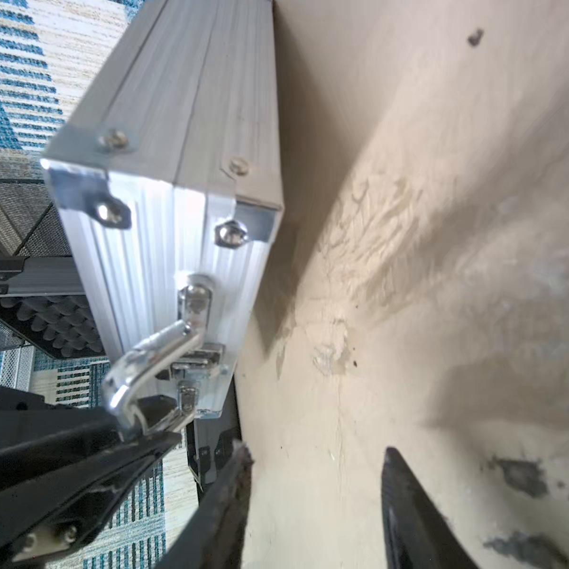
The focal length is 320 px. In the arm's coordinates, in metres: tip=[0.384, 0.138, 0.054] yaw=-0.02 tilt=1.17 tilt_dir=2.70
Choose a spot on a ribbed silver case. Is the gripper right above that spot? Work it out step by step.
Ribbed silver case: at (161, 160)
Going straight down, the gripper lands at: (423, 434)
Offset right in the picture ≈ -0.026 m
Offset up in the picture ≈ 0.084 m
Picture right, in the arm's axes = (cos(yaw), sin(yaw)) = (cos(-0.02), sin(-0.02)) = (1.000, -0.020)
Picture up, in the arm's axes = (-sin(yaw), cos(yaw)) = (0.020, 1.000)
Move = offset right · picture right + offset up · picture up = -0.026 · (1.000, -0.020) + 0.084 · (0.020, 1.000) = (-0.024, 0.085) m
New position = tip + move = (0.384, 0.138) + (-0.024, 0.085) = (0.360, 0.223) m
Length of the move = √((-0.024)² + 0.085²) = 0.088 m
Lined up (within 0.02 m)? 0.088 ≥ 0.02, so no
